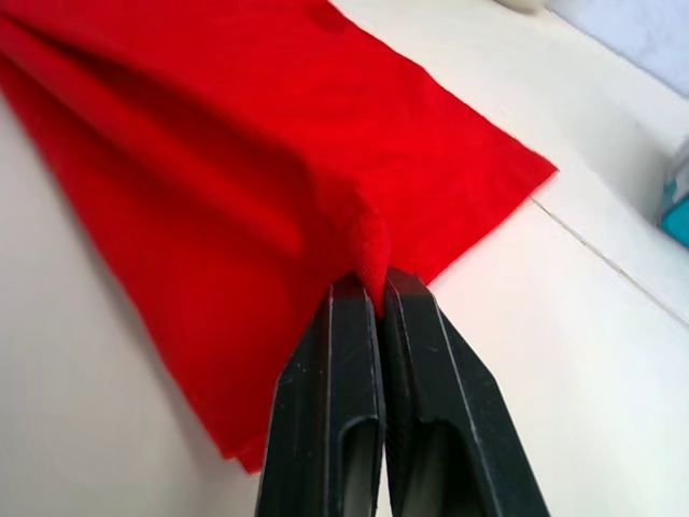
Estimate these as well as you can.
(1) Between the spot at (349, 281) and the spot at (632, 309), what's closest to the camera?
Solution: the spot at (349, 281)
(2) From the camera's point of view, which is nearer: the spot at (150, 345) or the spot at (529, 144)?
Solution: the spot at (150, 345)
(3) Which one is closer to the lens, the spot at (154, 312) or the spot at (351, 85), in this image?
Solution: the spot at (154, 312)
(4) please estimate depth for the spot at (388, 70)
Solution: 11.5 in
